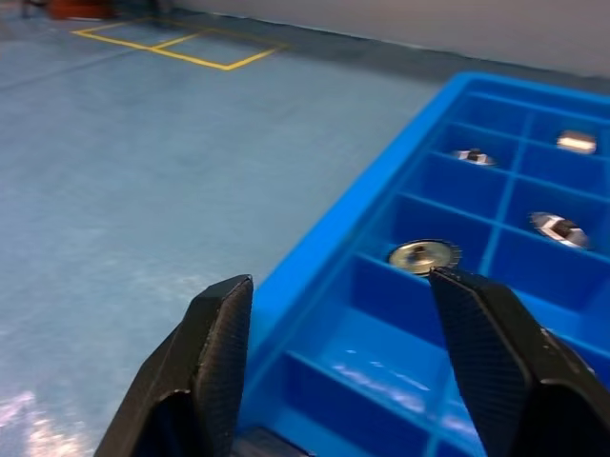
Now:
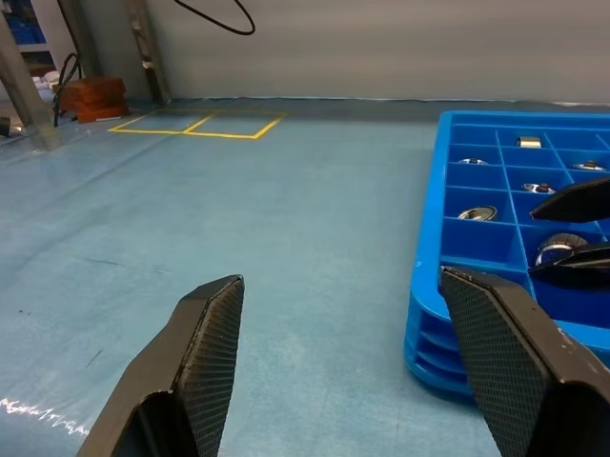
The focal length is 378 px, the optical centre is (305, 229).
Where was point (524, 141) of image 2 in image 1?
[570, 138]
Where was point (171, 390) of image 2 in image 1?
on the gripper
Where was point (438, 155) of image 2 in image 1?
[403, 139]
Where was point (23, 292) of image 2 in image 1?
out of view
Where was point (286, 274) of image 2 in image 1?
[115, 282]
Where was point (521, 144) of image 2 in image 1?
[562, 142]
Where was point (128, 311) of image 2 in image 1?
out of view
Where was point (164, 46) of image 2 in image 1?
out of view
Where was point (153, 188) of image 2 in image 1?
[60, 113]
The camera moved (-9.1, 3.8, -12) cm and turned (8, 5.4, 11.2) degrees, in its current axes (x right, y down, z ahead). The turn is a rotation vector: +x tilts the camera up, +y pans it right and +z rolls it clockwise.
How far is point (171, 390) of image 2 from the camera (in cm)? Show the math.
Same point in image 1: it moves with the camera, so can't triangulate
Depth: about 6.1 cm
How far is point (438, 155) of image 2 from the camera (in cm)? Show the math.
Same point in image 1: (403, 139)
Lens distortion: small
Without the rotation = (403, 139) rotated by (-8, -5.4, -11.2) degrees = (351, 181)
Disparity in x = 351 - 438 = -87 px
Pixels from centre = 351 - 305 = 46 px
Depth = (focal length * move right - pixels from centre * move ahead) / disparity = (378 * (-9.1) - 46 * (-12)) / (-87) = (-3439.8 - (-552)) / (-87) = -2887.8 / (-87) = 33.2 cm
